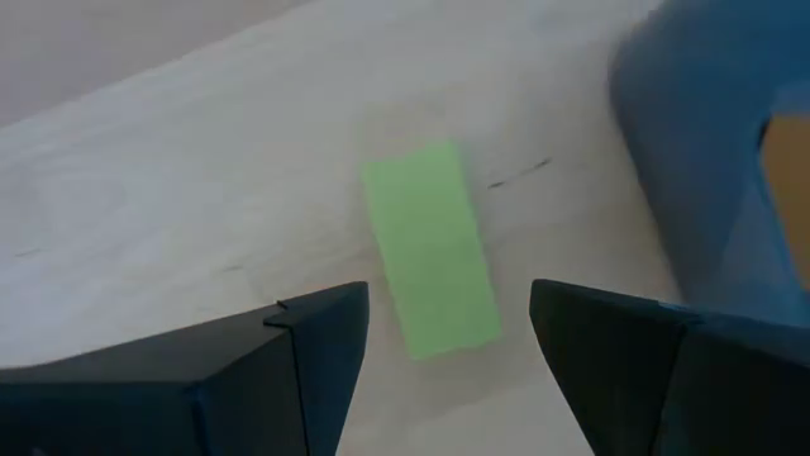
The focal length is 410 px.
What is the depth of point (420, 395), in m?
0.143
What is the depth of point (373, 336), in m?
0.139
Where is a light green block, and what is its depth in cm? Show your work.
Position in the image: (430, 247)
Edge pixels: (406, 154), (457, 348)
Apparent span = √((457 - 406)² + (348 - 154)²) = 201 px
Actual span ≈ 6.1 cm
Depth = focal length × actual span / apparent span = 410 × 6.1 / 201 = 12.4 cm
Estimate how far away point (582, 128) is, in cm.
13.6
